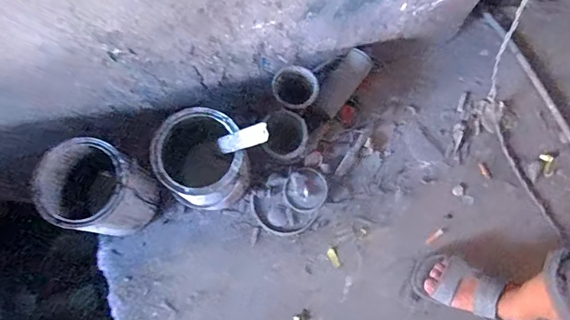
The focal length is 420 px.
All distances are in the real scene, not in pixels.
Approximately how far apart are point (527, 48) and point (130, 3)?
95.5 centimetres

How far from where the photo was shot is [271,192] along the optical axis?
96.1 centimetres

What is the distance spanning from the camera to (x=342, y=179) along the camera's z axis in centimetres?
95.8

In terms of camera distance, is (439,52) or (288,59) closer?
(288,59)

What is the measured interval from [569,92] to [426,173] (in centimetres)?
42.8

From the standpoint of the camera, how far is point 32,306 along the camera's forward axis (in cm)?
111.6

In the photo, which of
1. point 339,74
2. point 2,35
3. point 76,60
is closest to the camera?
point 2,35

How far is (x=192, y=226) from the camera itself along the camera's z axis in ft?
3.114

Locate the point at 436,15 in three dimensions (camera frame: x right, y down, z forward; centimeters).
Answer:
(34.5, -32.9, 95.9)

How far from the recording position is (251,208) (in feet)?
3.158

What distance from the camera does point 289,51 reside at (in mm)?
906

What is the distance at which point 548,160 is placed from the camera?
99.1cm

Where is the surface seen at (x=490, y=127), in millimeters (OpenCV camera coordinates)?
(495, -79, 1014)

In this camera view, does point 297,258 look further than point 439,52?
No

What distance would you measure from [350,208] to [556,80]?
2.031 feet

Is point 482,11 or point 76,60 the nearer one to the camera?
point 76,60

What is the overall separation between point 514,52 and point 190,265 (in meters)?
0.937

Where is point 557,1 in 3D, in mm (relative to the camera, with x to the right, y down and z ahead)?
(734, -427, 1133)

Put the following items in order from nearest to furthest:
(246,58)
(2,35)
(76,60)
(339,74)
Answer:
(2,35)
(76,60)
(246,58)
(339,74)

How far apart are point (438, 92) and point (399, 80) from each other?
4.03 inches

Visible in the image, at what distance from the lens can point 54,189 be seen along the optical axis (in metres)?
0.857

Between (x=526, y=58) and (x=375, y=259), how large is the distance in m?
0.633

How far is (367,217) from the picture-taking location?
94.9 cm
